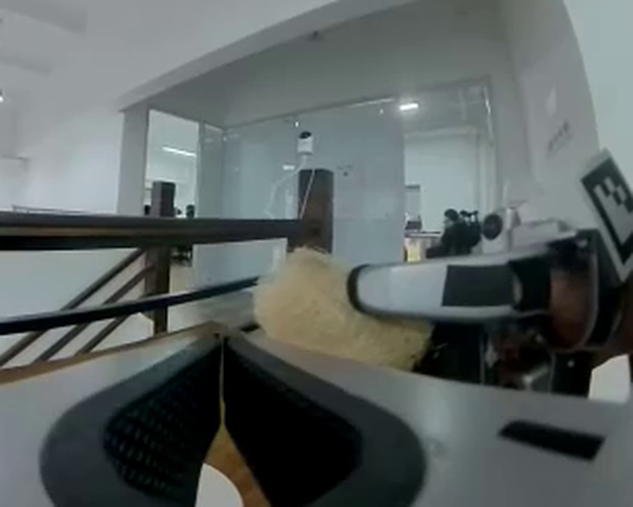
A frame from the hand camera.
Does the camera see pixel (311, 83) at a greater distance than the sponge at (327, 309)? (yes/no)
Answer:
Yes.
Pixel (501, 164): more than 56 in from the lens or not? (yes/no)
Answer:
Yes.
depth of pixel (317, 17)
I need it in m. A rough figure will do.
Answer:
1.50 m.
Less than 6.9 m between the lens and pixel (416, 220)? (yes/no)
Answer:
Yes.
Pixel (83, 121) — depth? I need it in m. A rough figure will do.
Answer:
3.01 m.
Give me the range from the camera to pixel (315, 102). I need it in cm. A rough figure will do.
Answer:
339 cm.
